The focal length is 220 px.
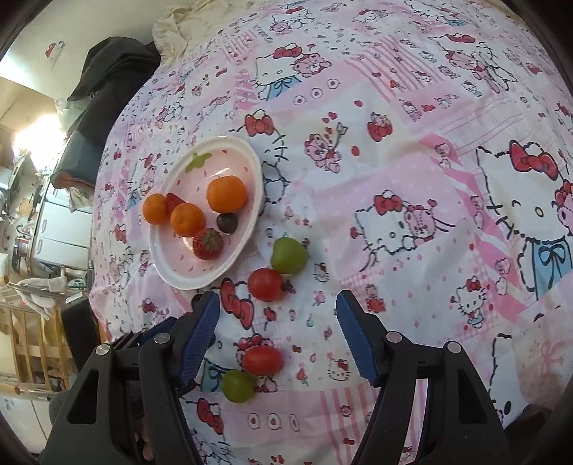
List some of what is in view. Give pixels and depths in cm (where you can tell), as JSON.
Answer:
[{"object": "small wall sticker", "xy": [54, 50]}, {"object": "cloth", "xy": [412, 179], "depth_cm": 15.0}]

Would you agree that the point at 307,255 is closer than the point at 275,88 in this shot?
Yes

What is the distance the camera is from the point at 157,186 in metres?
0.320

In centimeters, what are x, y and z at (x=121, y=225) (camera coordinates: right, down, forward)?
(-30.4, -2.5, 35.1)

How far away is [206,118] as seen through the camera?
31.4cm

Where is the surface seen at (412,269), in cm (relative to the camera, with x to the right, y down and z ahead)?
(9.5, 2.2, 13.4)

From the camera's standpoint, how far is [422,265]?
0.428 ft

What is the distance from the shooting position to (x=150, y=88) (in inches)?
19.84

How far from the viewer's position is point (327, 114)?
7.84 inches

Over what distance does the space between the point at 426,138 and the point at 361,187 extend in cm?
7.8

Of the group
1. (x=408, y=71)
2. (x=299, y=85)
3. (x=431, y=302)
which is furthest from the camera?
(x=299, y=85)

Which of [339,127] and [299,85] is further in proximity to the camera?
[299,85]

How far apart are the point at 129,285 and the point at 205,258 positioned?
0.646ft

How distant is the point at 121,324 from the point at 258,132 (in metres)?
0.383

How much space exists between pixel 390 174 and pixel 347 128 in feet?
0.211

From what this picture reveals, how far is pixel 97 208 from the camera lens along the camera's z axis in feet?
1.324

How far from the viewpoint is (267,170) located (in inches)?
9.31

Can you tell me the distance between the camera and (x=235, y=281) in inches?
8.78
